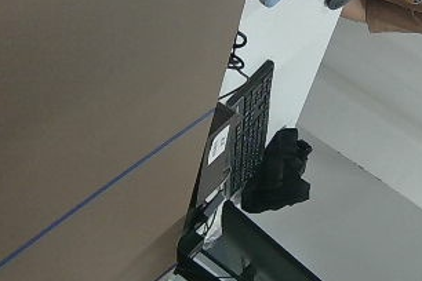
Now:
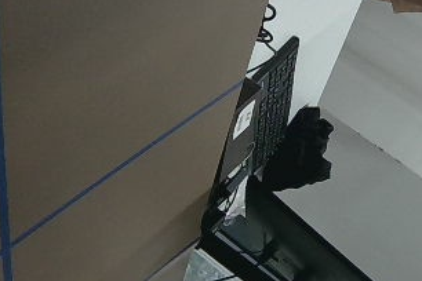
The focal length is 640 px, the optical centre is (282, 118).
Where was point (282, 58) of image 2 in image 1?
[256, 82]
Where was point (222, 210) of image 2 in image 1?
[201, 234]
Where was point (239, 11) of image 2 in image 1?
[206, 43]
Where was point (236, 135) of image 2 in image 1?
[211, 160]
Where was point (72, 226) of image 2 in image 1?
[40, 260]
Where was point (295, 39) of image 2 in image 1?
[270, 63]
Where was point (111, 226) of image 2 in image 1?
[81, 258]
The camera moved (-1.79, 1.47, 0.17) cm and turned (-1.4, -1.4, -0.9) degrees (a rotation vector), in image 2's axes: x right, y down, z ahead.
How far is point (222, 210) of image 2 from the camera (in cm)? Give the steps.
In image 1: (201, 234)
Lens distortion: small
Without the rotation = (201, 234) rotated by (1.4, 1.4, 0.9) degrees = (215, 216)
Shift in x = 215 - 222 = -7 px, too small to triangulate
Depth by eye ≈ 140.8 cm
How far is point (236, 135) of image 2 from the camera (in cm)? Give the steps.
In image 1: (211, 160)
Lens distortion: small
Without the rotation = (211, 160) rotated by (1.4, 1.4, 0.9) degrees = (226, 143)
Shift in x = 226 - 236 = -10 px
Pixels from centre = 226 - 282 = -56 px
Depth = (focal length * move right - pixels from centre * move ahead) / shift = (640 * (-1.79) - (-56) * 0.17) / (-10) = (-1145.6 - (-9.52)) / (-10) = -1136.08 / (-10) = 113.6 cm
